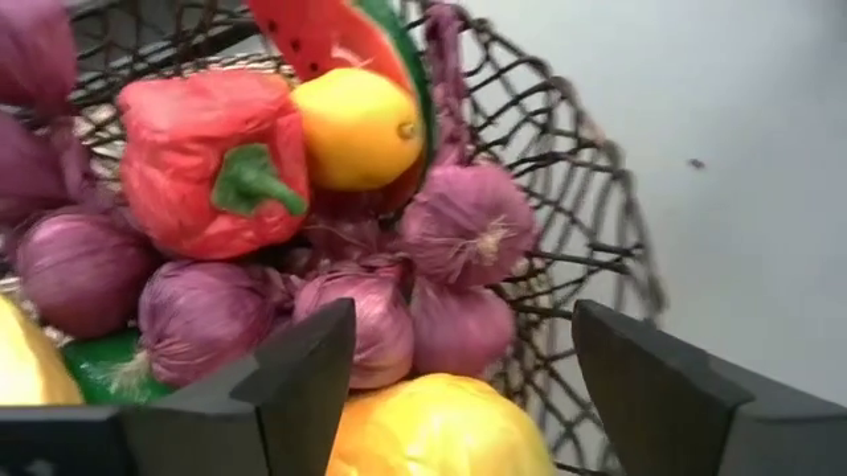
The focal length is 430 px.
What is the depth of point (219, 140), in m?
0.149
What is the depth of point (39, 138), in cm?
16.9
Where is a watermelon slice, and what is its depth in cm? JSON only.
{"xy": [331, 33], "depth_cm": 20.7}
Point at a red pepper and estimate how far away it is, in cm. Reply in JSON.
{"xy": [213, 164], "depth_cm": 15.1}
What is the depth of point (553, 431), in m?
0.227
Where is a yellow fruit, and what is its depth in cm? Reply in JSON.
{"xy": [363, 126], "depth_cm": 17.7}
